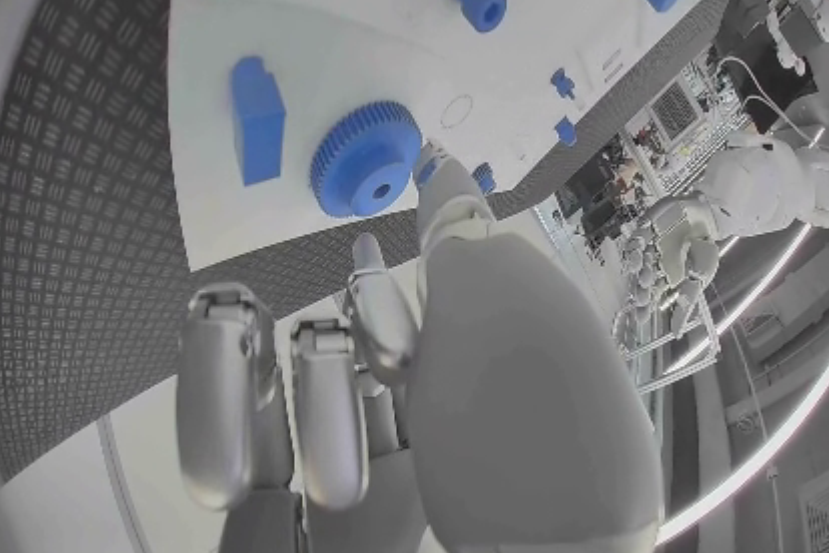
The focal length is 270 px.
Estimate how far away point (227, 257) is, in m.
0.110
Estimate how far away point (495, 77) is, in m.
0.145
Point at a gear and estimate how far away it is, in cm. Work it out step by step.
Position in the image: (365, 157)
Opposite edges: (320, 208), (412, 116)
Span in the image = sqrt((412 - 320)^2 + (208 - 116)^2) = 130 px
True span ≈ 5.7 cm
Depth = focal length * true span / span in the image = 270 * 5.7 / 130 = 11.8 cm
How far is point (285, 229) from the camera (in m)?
0.130
